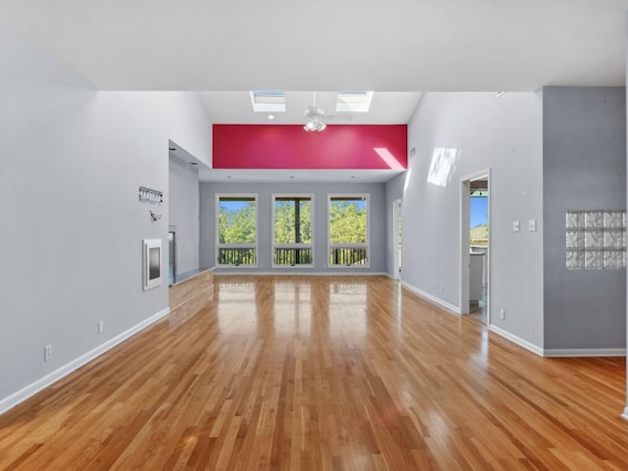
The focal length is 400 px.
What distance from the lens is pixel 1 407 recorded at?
9.10ft

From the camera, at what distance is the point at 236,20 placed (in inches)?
113

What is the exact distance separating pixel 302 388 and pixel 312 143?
723cm

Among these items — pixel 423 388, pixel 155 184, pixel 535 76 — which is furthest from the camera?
pixel 155 184

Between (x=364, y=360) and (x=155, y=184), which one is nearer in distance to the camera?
(x=364, y=360)

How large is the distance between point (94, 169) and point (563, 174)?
482 cm

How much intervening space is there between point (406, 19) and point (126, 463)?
3278mm

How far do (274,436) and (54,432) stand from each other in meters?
1.38

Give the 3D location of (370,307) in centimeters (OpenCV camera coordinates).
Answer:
(97, 123, 695)

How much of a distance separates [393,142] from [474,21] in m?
6.93

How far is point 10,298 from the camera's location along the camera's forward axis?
2887mm

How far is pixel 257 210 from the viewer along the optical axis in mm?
12004

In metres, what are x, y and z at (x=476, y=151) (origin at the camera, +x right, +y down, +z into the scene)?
(2.31, -1.19, 5.77)

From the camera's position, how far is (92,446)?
237 cm

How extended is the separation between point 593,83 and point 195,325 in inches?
214

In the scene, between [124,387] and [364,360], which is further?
[364,360]

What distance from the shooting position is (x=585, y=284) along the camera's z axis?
166 inches

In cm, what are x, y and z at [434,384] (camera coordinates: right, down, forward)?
(100, 124, 337)

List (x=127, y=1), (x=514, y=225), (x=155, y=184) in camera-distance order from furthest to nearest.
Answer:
1. (x=155, y=184)
2. (x=514, y=225)
3. (x=127, y=1)

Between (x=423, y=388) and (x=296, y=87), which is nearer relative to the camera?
(x=423, y=388)

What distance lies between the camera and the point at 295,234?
12.1 meters

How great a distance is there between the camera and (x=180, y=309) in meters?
6.70

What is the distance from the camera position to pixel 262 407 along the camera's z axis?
9.50 ft
